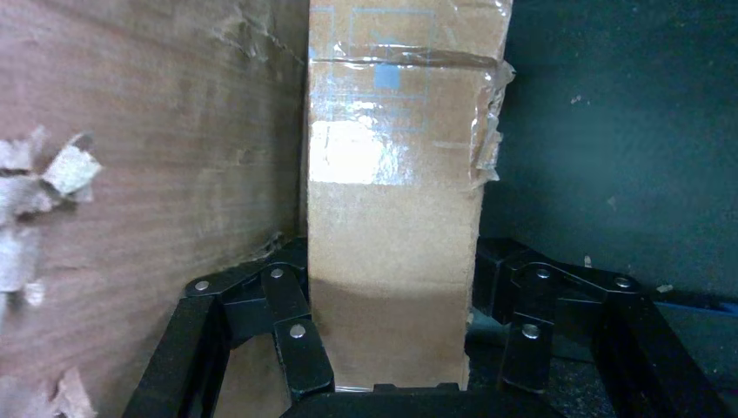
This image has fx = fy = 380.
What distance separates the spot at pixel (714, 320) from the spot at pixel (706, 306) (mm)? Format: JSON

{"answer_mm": 8}

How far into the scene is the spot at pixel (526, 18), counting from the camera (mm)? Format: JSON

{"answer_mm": 189}

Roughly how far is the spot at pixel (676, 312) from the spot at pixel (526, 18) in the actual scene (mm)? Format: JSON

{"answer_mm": 170}

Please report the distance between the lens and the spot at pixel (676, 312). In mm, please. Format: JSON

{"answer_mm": 196}

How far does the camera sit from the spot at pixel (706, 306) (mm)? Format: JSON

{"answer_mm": 192}

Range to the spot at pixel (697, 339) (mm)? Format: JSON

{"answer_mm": 196}

